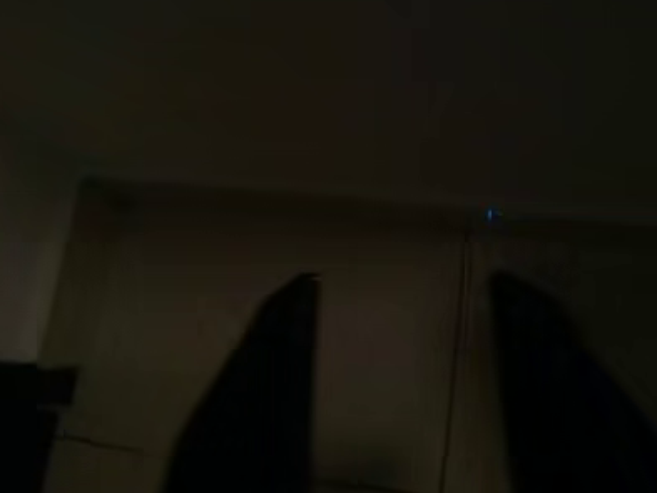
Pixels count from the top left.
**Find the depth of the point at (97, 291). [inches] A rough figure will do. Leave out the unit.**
29

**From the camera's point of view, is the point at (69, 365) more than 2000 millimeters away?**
No.

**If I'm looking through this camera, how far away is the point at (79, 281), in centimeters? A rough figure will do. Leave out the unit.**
70

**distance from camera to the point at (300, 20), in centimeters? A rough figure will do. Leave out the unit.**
33

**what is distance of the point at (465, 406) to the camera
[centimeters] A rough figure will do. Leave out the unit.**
65

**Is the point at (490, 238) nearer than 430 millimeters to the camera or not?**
No.

